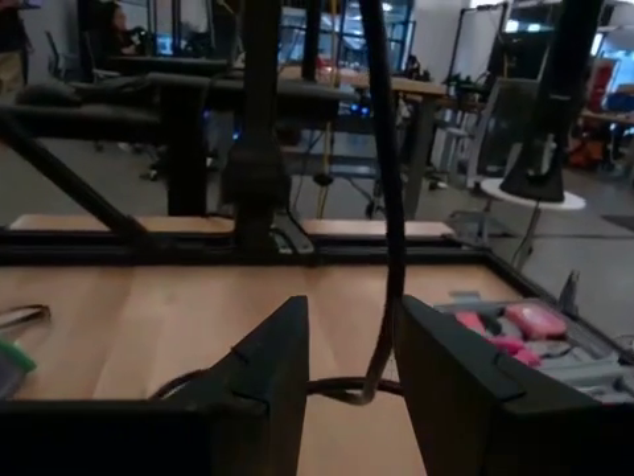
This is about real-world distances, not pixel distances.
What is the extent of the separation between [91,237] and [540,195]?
5.097ft

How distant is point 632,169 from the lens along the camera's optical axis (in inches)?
194.87

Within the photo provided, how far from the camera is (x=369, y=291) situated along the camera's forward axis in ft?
1.809

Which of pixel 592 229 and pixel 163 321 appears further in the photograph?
pixel 592 229

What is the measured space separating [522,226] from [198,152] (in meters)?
2.788

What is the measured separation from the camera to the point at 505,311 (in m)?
0.499

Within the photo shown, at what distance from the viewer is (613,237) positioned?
3255 millimetres

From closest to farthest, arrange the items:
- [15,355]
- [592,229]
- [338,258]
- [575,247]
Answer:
[15,355] < [338,258] < [575,247] < [592,229]

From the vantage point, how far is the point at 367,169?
2.973 meters

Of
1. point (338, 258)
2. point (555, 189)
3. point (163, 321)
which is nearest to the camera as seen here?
point (163, 321)

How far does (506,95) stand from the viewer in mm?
2586

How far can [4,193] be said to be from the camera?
2712 mm

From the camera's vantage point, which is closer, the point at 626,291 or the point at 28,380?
the point at 28,380

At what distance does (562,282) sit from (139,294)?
2.542 metres

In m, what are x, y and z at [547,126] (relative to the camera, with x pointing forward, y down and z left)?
(1.606, -0.417, -0.861)

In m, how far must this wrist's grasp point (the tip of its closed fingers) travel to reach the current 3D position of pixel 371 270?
0.506

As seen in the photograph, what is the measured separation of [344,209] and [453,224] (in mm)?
781

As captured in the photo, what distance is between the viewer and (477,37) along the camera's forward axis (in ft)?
15.423

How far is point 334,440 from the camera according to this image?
32.8 cm

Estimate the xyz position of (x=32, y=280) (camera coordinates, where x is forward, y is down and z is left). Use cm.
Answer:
(49.0, 5.0, 33.2)

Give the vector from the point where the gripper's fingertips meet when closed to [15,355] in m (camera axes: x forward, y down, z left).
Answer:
(0.224, 0.074, 0.249)

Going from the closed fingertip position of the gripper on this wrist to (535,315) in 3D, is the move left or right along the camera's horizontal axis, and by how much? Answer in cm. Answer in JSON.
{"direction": "right", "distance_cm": 23.8}

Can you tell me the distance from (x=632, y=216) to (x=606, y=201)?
0.441 metres

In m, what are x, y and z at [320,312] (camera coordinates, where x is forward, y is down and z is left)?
(0.493, 0.086, -0.004)

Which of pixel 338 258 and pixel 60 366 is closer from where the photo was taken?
pixel 60 366

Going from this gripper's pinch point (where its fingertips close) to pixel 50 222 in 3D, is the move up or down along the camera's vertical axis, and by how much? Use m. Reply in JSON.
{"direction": "up", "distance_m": 0.042}

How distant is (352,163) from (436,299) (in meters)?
2.588
